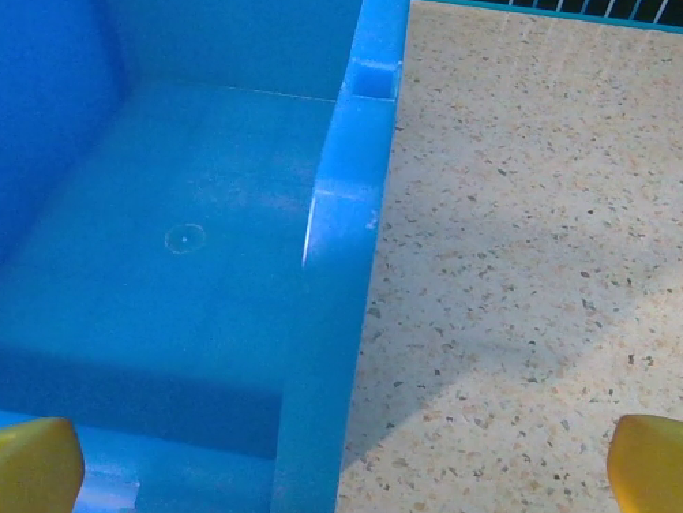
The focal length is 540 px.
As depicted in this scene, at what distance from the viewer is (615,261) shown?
0.736 feet

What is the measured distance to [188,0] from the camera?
0.828ft

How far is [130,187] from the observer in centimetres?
23.1

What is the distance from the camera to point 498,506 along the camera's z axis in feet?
0.52

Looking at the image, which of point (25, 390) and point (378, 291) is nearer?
point (25, 390)

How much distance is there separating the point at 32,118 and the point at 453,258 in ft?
0.58

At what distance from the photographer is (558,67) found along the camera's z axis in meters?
0.33

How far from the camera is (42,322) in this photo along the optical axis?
0.18 metres

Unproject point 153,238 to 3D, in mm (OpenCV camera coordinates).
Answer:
(-76, -7, 213)

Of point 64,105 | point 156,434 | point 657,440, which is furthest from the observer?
point 64,105

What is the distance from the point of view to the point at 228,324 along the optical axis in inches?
7.45

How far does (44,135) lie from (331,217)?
183 mm

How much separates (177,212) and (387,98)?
15.0cm

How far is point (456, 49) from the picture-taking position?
0.34 m

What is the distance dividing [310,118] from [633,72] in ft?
0.69

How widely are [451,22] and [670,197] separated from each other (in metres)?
0.19

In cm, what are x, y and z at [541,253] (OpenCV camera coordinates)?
(8.4, -0.1, 22.5)

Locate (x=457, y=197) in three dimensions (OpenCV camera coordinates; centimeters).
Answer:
(5.3, -2.7, 24.5)

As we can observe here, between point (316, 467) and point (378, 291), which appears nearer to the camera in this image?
point (316, 467)

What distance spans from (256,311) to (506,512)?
0.10 metres

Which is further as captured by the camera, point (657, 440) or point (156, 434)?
point (156, 434)

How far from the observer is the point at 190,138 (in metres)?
0.26

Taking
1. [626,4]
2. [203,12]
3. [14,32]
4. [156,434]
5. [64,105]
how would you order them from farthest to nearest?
1. [626,4]
2. [203,12]
3. [64,105]
4. [14,32]
5. [156,434]
